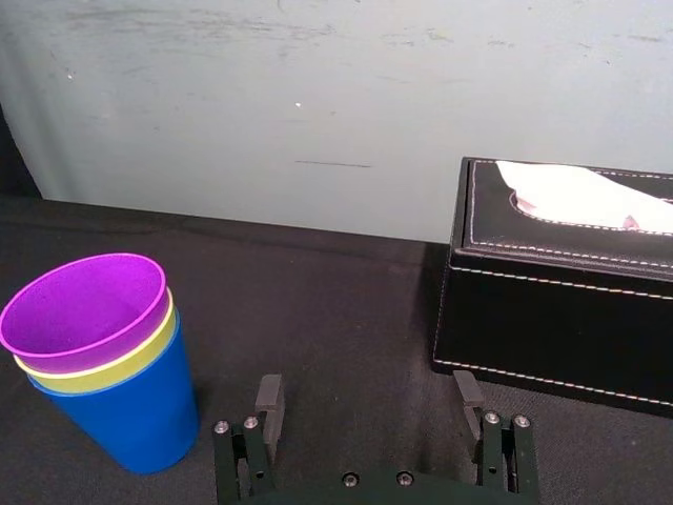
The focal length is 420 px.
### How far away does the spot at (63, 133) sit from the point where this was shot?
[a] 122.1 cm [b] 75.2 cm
[b] 75.2 cm

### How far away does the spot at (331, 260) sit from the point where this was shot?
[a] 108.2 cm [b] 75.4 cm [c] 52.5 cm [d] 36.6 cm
[d] 36.6 cm

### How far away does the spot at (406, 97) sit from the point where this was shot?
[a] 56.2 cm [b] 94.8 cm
[a] 56.2 cm

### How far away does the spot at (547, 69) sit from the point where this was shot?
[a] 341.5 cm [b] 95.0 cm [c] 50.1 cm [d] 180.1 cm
[c] 50.1 cm

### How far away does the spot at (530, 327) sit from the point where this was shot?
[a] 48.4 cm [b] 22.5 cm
[b] 22.5 cm

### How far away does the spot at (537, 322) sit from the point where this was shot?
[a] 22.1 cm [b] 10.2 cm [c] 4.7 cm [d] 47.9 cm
[a] 22.1 cm

